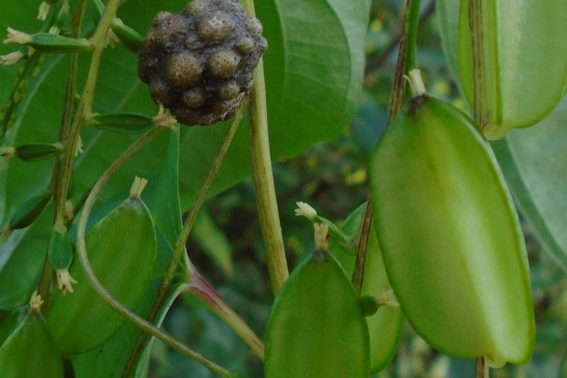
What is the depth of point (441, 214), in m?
0.09
